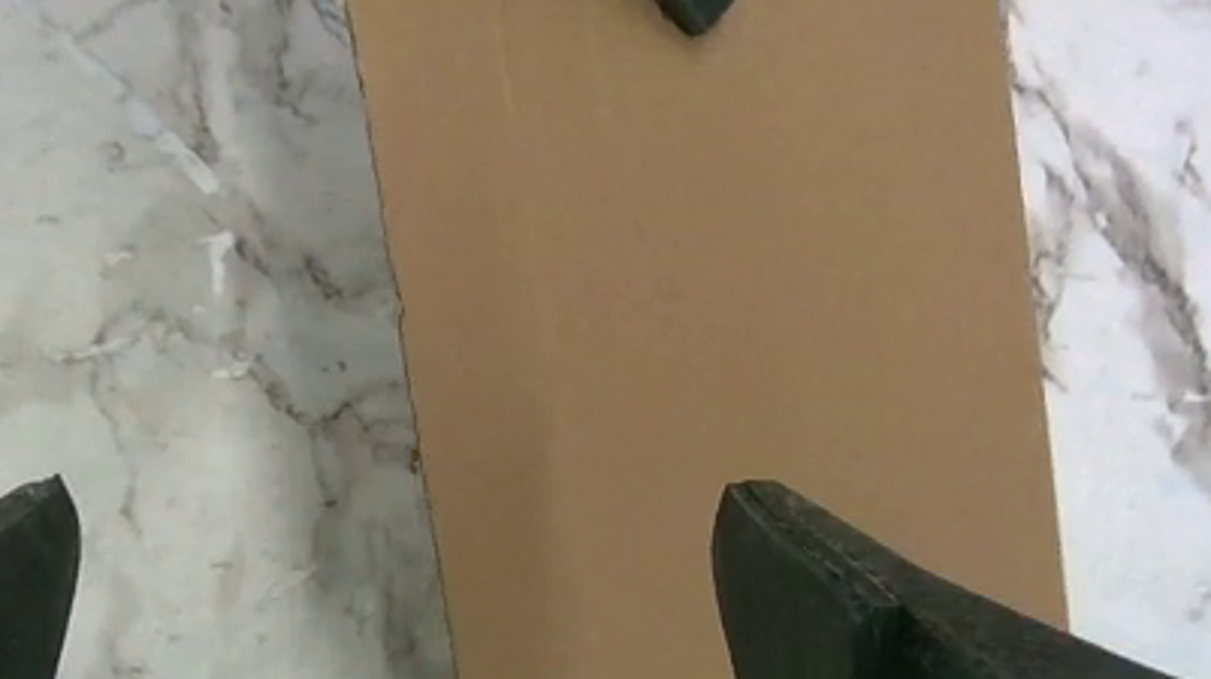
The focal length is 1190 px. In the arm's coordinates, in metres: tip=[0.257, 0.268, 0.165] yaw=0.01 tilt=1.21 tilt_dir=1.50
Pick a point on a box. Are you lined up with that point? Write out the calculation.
Box: pixel (699, 264)
Where the gripper would land, going straight down: (292, 628)
Offset right in the image: about 0.071 m
Offset up in the image: about 0.061 m
Image right, in the arm's axes = (cos(yaw), sin(yaw)) = (cos(0.01), sin(0.01)) = (1.000, 0.010)
Image up, in the arm's axes = (-sin(yaw), cos(yaw)) = (-0.010, 1.000)
Move = offset right * image right + offset up * image up = 0.071 * (1.000, 0.010) + 0.061 * (-0.010, 1.000) = (0.070, 0.062) m
Target = tip + move = (0.257, 0.268) + (0.070, 0.062) = (0.327, 0.330) m
Distance to move = sqrt(0.070^2 + 0.062^2) = 0.094 m
Lined up (within 0.02 m)? 0.094 >= 0.02, so no
